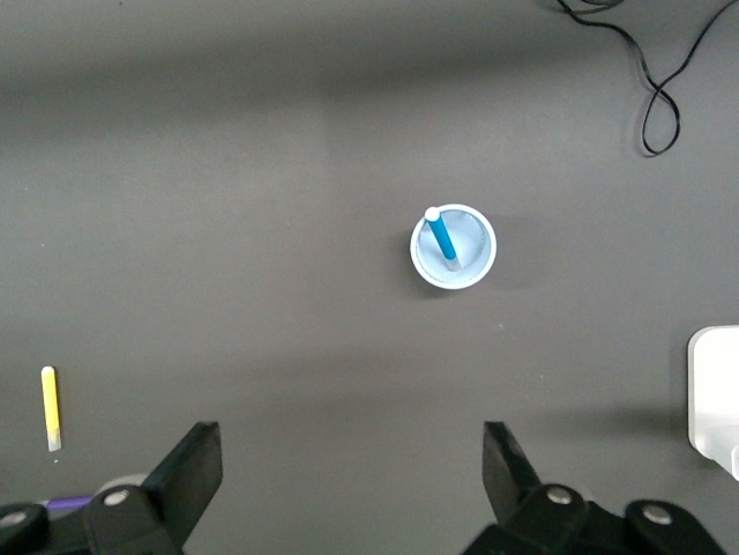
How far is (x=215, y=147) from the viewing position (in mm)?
591

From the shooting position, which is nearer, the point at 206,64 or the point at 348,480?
the point at 206,64

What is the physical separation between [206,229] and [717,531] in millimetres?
783

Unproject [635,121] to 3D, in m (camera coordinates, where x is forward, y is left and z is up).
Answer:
(0.522, -0.310, 0.185)

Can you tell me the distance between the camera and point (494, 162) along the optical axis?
0.548m

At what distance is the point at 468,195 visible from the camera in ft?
1.832

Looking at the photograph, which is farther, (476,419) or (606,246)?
(476,419)

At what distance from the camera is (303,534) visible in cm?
65.7

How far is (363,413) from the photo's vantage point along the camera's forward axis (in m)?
0.618

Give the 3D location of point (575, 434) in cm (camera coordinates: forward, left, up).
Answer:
(58.4, -26.7, -20.4)

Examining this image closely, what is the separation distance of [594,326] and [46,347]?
0.779m

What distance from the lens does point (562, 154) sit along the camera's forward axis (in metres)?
0.537

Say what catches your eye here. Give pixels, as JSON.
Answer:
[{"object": "cup", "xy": [483, 249]}]

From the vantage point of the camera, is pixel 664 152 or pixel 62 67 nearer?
pixel 664 152

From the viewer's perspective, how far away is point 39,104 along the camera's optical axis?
61.5 centimetres

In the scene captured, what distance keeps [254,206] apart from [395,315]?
237mm

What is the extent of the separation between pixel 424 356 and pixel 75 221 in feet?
1.732

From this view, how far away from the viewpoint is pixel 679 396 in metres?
0.560
